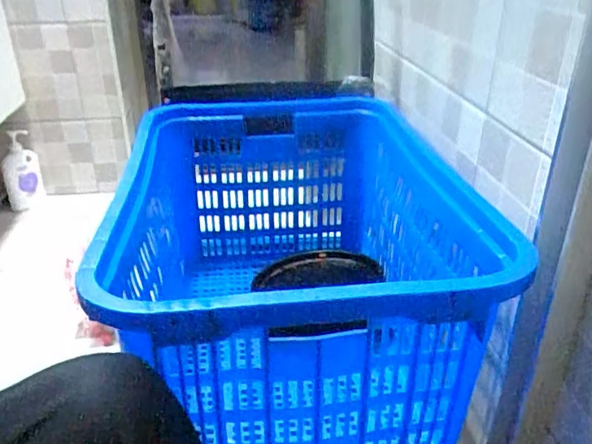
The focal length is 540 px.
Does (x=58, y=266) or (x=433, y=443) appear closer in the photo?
(x=433, y=443)

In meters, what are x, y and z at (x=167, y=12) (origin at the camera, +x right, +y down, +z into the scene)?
(-0.249, -0.404, 1.027)

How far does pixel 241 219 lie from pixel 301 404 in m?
0.618

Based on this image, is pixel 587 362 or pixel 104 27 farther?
pixel 104 27

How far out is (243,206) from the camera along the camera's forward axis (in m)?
1.125

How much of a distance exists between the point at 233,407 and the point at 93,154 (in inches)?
53.03

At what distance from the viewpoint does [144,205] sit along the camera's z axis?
1.199 meters

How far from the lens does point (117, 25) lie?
70.51 inches

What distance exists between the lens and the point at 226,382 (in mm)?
552

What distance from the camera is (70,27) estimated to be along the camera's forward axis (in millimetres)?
1412

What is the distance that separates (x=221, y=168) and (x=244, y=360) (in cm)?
61.4

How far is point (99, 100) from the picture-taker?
1.623 meters

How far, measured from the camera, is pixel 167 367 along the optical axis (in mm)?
528

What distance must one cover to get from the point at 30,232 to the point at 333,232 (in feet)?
3.235

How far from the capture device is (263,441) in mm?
603

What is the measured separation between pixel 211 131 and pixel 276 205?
209mm

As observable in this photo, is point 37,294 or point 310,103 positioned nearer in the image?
point 310,103

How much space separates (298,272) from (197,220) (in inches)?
9.95

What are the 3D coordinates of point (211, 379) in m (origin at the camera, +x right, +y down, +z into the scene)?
(-0.087, 0.162, 0.548)

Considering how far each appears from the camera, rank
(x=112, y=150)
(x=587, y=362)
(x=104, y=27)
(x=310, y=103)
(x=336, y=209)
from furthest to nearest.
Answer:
(x=112, y=150) → (x=104, y=27) → (x=336, y=209) → (x=310, y=103) → (x=587, y=362)

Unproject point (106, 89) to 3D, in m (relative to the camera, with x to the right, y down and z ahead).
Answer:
(-0.570, -0.401, 1.599)

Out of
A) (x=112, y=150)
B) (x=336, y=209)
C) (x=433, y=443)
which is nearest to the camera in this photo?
(x=433, y=443)

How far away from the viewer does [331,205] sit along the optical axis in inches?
44.91
